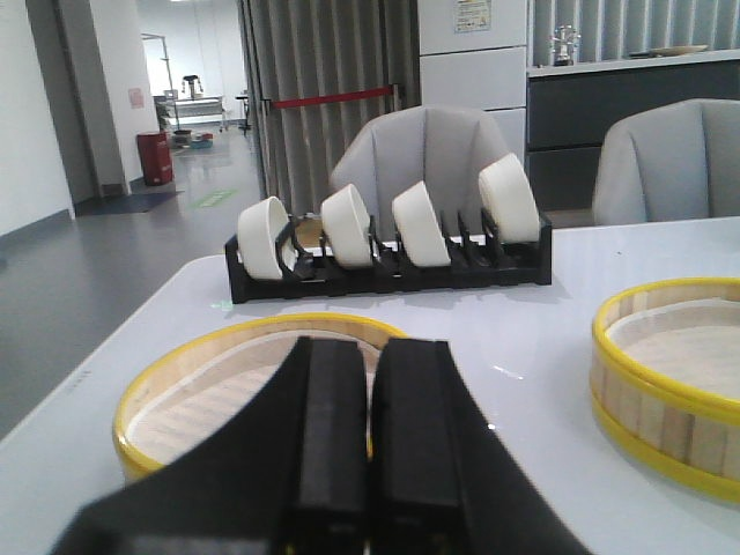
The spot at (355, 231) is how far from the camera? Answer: ~70 cm.
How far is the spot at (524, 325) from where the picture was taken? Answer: ~60 cm.
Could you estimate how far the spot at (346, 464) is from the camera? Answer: ~8 cm.
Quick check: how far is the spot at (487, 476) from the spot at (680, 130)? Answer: ~116 cm.
